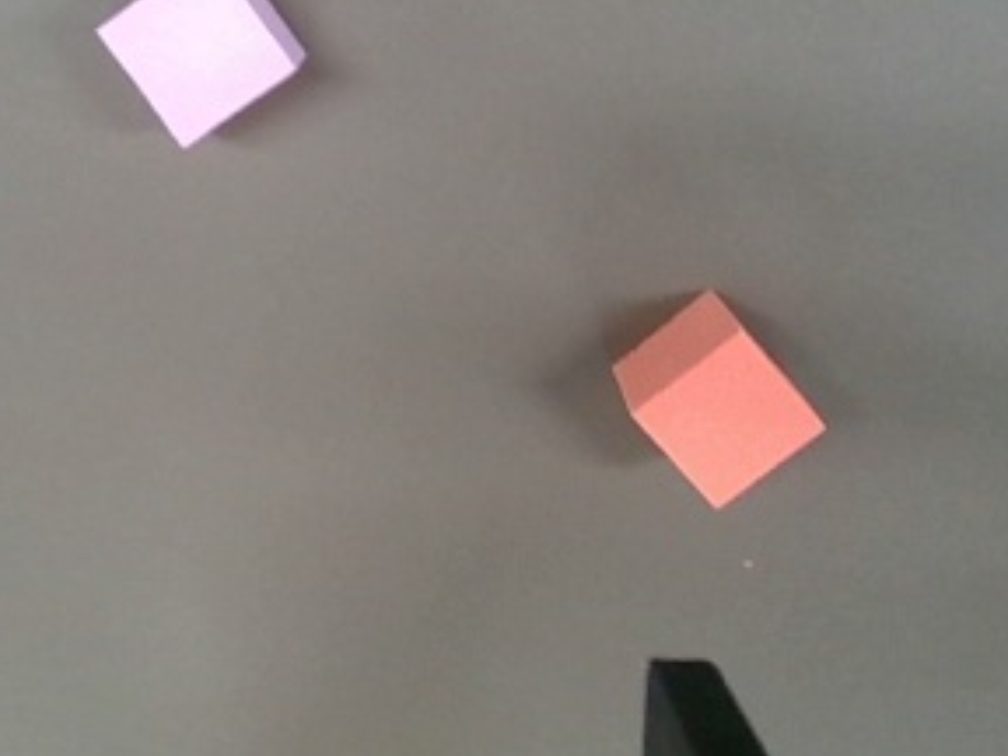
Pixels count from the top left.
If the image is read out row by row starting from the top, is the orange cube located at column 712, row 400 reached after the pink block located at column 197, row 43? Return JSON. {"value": "yes"}
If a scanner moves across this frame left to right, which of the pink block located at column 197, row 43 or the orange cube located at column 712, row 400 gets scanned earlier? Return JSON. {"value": "the pink block"}
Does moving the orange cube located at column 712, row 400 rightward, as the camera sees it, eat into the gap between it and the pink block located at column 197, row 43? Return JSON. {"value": "no"}
